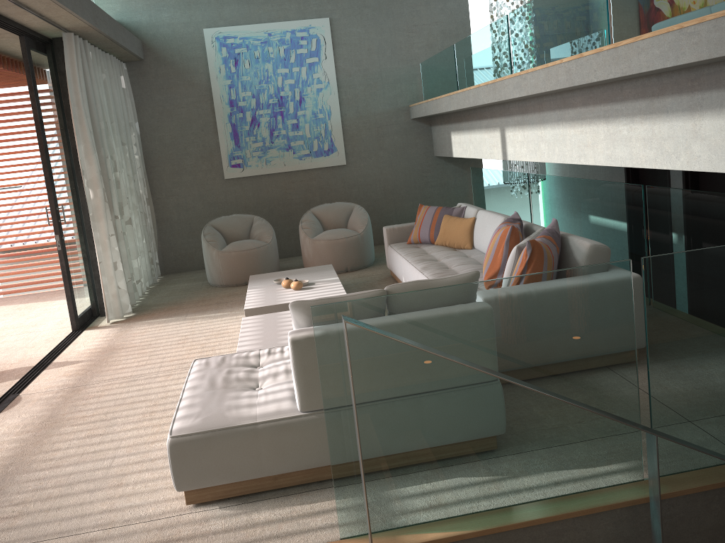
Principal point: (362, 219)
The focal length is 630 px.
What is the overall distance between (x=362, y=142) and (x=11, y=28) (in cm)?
465

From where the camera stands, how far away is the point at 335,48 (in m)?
8.77

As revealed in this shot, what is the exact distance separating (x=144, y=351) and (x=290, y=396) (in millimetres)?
2781

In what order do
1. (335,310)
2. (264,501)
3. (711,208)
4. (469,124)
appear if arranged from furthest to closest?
1. (469,124)
2. (711,208)
3. (264,501)
4. (335,310)

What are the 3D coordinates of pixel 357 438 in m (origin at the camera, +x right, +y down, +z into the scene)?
(-0.02, 0.81, 2.30)

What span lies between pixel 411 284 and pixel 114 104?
5.79 metres

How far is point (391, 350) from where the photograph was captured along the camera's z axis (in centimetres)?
247

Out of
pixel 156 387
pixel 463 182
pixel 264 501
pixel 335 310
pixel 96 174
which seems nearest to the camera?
pixel 335 310

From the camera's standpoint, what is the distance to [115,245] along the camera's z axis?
21.5ft

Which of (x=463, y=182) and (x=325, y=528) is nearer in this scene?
(x=325, y=528)

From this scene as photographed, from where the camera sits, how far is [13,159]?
839cm

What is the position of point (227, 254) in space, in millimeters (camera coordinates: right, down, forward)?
(-1604, 418, 7439)

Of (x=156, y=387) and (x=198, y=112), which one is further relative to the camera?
(x=198, y=112)

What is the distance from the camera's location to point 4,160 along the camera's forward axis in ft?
27.5

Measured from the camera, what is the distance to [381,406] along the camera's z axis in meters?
2.50

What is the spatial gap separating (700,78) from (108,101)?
6.18 m

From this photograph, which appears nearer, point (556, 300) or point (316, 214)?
point (556, 300)

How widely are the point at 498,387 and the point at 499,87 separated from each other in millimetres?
3502

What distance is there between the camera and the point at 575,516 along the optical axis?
255 cm

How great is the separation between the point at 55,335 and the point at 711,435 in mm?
5823

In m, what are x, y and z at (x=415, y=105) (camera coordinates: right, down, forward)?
(0.73, -1.57, 8.66)

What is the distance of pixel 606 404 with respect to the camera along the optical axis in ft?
8.65

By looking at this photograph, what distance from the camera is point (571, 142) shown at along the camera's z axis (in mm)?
4914
